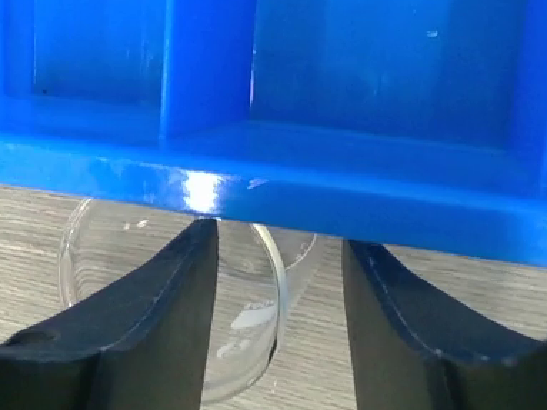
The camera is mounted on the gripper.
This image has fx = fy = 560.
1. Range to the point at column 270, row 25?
17.3 centimetres
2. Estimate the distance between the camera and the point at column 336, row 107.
17.3 centimetres
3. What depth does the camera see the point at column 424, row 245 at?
9.4 centimetres
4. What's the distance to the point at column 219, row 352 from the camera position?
20.5 centimetres
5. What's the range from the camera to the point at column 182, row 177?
10.3 centimetres
